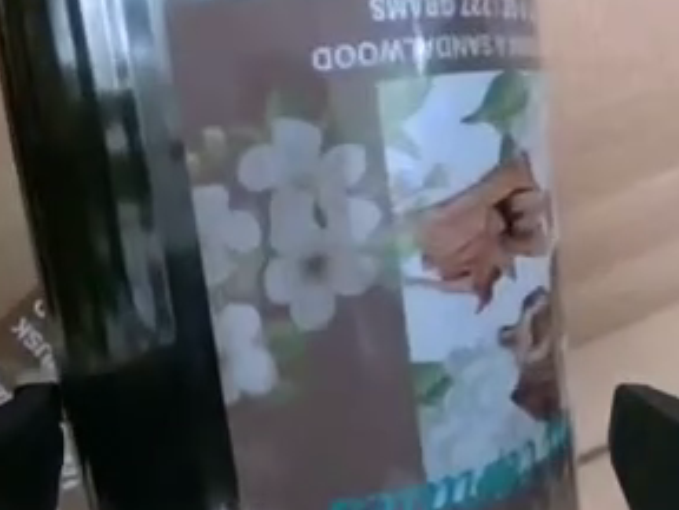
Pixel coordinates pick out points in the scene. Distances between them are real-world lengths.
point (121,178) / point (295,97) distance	0.02 metres
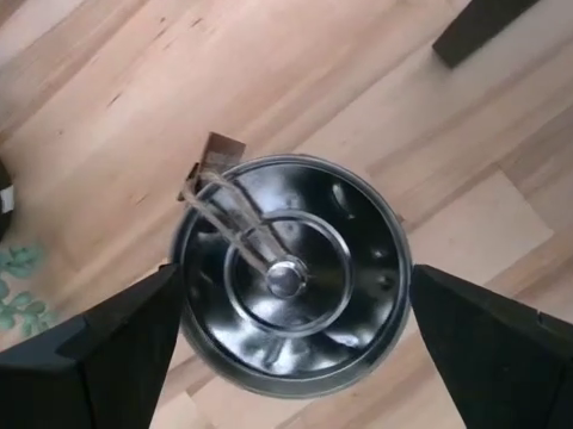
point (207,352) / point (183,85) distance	0.15 metres
